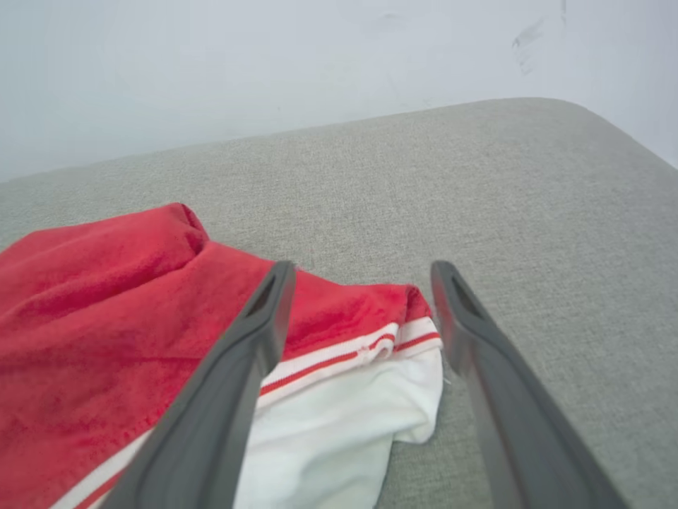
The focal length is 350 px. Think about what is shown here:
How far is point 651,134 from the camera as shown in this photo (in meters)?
0.607

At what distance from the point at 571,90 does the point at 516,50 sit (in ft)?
0.438

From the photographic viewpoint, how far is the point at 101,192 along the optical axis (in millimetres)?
341

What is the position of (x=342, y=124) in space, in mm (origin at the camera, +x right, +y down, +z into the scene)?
(4, -150, 397)

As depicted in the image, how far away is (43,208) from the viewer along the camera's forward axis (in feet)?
1.092

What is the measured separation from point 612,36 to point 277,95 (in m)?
0.528

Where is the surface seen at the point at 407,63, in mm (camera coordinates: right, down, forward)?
(103, -286, 506)

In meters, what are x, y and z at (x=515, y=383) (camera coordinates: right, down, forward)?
(0.035, 0.026, 0.067)

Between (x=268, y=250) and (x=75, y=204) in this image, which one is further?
(x=75, y=204)

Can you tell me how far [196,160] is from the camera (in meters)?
0.369

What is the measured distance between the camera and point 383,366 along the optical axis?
6.59 inches

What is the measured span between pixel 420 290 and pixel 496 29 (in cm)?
48.1

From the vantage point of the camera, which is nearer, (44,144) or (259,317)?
(259,317)

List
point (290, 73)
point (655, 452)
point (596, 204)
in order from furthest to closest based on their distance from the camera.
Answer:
1. point (290, 73)
2. point (596, 204)
3. point (655, 452)

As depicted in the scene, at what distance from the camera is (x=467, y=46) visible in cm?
49.3

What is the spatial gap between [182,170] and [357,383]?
0.289 meters

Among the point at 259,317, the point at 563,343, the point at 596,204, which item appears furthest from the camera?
the point at 596,204

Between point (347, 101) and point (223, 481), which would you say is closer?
point (223, 481)

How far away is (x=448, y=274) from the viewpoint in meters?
0.097

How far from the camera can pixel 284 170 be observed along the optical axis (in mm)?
321

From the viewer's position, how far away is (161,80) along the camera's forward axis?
503 millimetres

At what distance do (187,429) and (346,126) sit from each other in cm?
37.6

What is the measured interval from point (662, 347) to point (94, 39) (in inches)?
26.34
